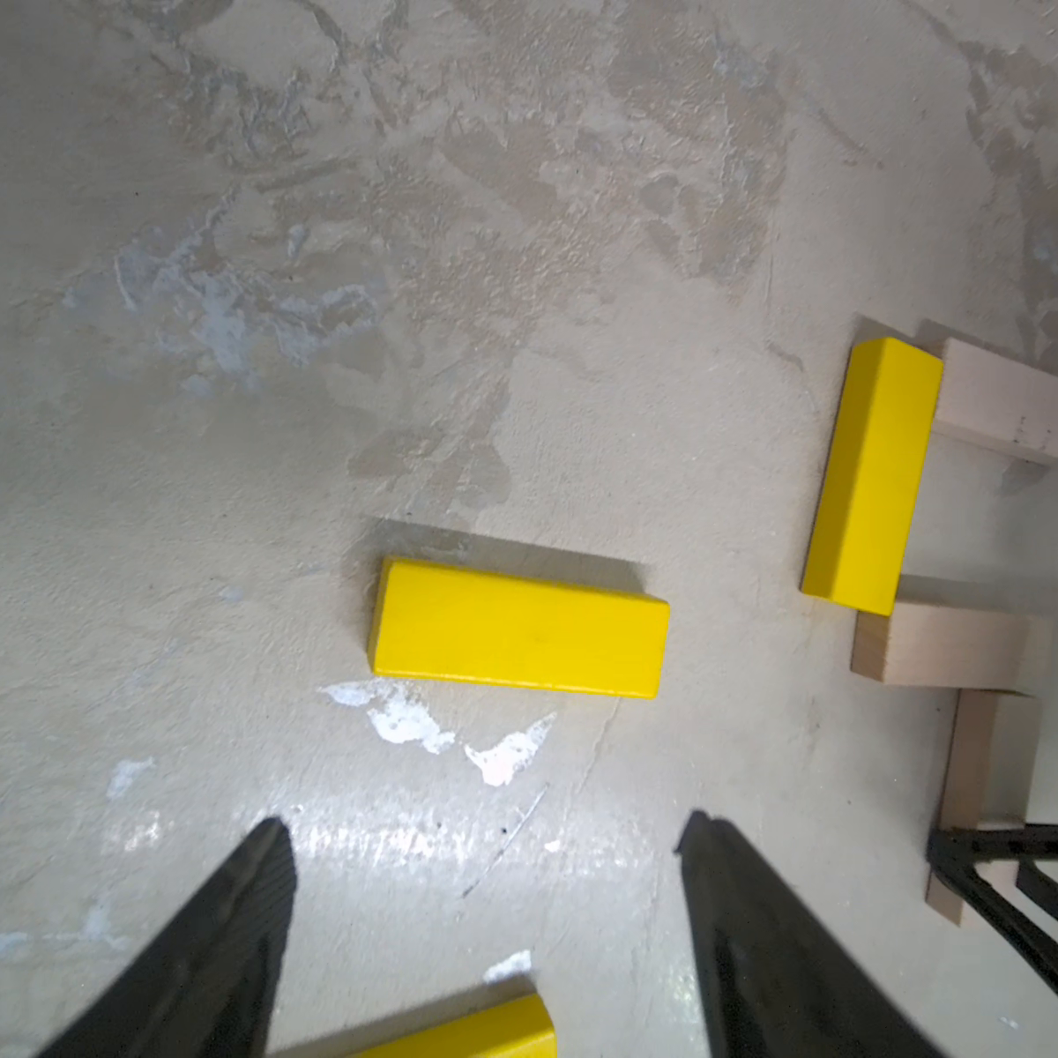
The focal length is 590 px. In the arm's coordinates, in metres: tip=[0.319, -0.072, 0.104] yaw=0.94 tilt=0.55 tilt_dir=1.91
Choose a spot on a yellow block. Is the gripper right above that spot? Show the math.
Yellow block: pixel (467, 626)
Spot straight below the gripper: (409, 686)
Error right in the image ~ 0.014 m
Error up in the image ~ 0.020 m
Image right, in the arm's axes = (cos(yaw), sin(yaw)) = (cos(0.94), sin(0.94)) = (0.590, 0.808)
Image up, in the arm's axes = (-sin(yaw), cos(yaw)) = (-0.808, 0.590)
Move = error right * image right + error up * image up = 0.014 * (0.590, 0.808) + 0.020 * (-0.808, 0.590) = (-0.008, 0.023) m
Goal = tip + move = (0.319, -0.072) + (-0.008, 0.023) = (0.311, -0.049) m
Length of the move = sqrt((-0.008)**2 + 0.023**2) = 0.024 m
Lined up (within 0.02 m)? 0.024 >= 0.02, so no
